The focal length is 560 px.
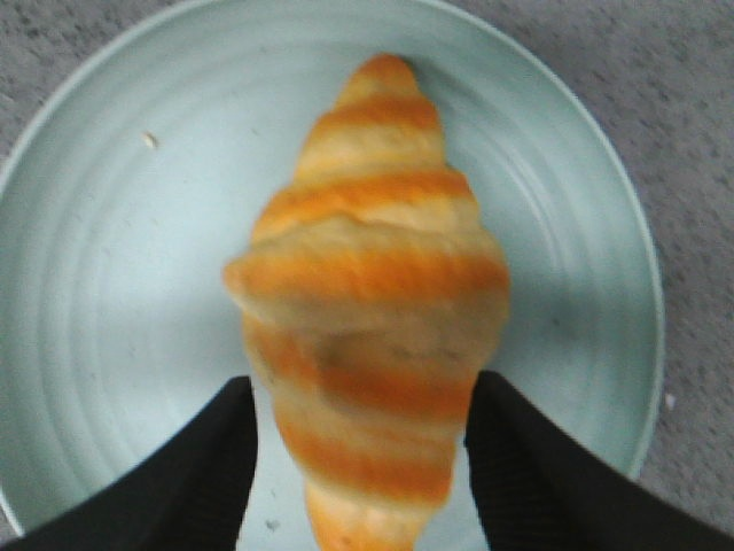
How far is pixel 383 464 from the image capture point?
142 millimetres

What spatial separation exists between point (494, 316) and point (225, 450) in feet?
0.302

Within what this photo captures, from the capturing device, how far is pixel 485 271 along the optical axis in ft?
0.509

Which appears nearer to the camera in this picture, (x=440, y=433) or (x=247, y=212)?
(x=440, y=433)

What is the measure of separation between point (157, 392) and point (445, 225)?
4.03 inches

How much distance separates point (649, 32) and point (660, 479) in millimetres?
166

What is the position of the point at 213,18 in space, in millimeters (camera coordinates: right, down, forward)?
(-43, -70, 164)

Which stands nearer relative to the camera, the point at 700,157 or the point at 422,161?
the point at 422,161

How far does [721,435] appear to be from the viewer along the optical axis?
217 millimetres

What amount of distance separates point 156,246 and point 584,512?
0.479ft

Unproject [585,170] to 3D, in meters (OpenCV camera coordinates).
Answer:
(0.072, -0.030, 0.184)

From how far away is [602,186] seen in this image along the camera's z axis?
0.183m

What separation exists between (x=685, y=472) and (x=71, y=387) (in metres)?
0.217

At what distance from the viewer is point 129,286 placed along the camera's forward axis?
0.175 m

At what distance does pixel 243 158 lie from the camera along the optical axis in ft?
0.596

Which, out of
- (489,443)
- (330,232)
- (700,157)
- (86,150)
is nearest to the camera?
(489,443)

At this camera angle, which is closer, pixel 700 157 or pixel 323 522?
pixel 323 522

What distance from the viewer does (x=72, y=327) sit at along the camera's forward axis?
0.558 feet

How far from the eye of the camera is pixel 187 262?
0.584 ft

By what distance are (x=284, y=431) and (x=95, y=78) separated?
0.355 feet

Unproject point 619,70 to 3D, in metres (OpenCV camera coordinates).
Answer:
(0.094, -0.070, 0.209)

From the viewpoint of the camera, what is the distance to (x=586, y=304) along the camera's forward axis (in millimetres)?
195

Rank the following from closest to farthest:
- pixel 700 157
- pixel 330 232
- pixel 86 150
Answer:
pixel 330 232
pixel 86 150
pixel 700 157
